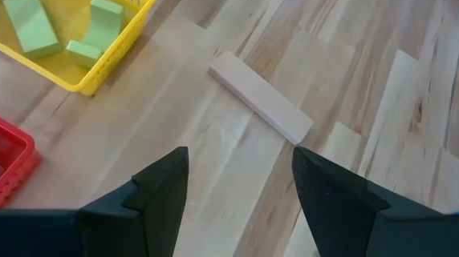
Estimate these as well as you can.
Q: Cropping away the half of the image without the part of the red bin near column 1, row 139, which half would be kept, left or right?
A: Left
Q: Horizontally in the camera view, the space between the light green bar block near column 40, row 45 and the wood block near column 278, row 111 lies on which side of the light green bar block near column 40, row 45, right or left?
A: Right
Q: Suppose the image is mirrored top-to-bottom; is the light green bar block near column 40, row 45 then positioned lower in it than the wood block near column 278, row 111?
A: Yes
